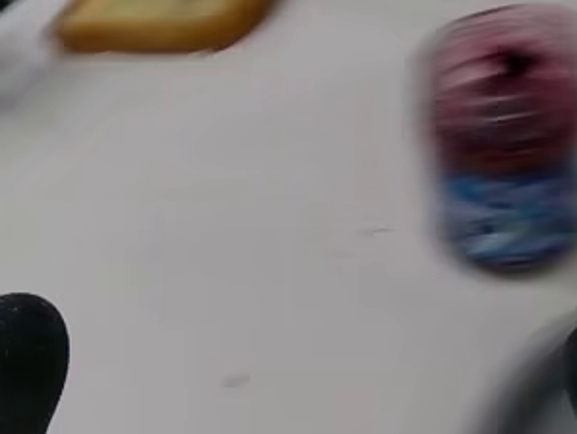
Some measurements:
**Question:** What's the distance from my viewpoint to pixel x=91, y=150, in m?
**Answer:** 0.410

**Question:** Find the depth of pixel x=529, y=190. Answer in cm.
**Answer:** 26.1

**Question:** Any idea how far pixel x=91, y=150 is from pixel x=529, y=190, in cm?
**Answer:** 24.0

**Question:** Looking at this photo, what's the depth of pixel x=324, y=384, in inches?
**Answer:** 10.7

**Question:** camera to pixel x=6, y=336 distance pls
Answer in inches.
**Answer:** 3.5

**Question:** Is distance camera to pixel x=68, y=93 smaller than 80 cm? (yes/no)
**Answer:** yes

